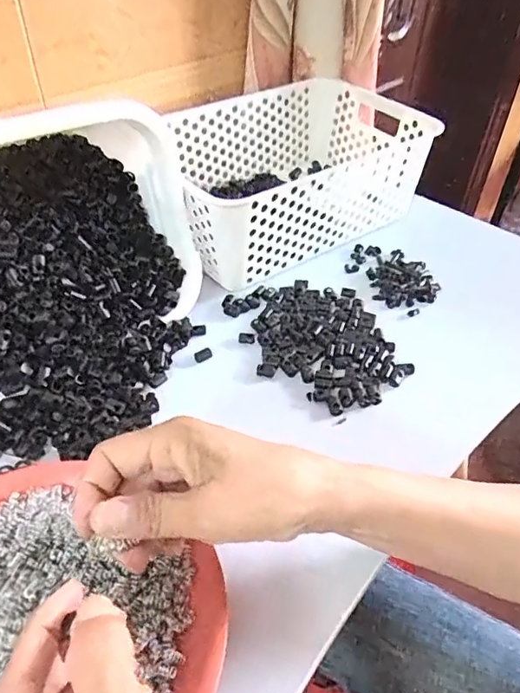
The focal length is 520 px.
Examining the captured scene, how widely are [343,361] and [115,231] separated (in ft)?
0.746

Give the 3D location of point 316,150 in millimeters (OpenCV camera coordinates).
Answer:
(76, -264, 689)

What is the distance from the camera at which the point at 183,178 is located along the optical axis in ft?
1.480

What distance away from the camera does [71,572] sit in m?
0.301

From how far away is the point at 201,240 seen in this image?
501mm

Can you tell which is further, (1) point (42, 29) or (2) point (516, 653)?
(1) point (42, 29)

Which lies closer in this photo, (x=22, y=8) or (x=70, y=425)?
(x=70, y=425)

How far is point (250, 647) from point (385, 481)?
0.119m

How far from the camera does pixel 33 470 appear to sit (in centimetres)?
35.0

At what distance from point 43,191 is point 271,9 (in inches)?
14.22

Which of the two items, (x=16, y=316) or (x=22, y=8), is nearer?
(x=16, y=316)

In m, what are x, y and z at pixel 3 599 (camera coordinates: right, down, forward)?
(-0.133, 0.131, 0.279)

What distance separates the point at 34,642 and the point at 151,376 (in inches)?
9.58

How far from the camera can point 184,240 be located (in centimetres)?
46.8

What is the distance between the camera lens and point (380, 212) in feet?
1.938

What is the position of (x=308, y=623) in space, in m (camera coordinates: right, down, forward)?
(0.028, 0.162, 0.311)

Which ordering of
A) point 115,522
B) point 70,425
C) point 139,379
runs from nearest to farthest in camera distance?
1. point 115,522
2. point 70,425
3. point 139,379

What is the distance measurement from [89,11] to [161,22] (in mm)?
84

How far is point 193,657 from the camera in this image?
0.284 m

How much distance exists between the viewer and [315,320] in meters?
0.490

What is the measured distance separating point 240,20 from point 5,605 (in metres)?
0.612

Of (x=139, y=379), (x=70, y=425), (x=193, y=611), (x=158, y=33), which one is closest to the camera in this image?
(x=193, y=611)

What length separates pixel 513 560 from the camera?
0.982 feet
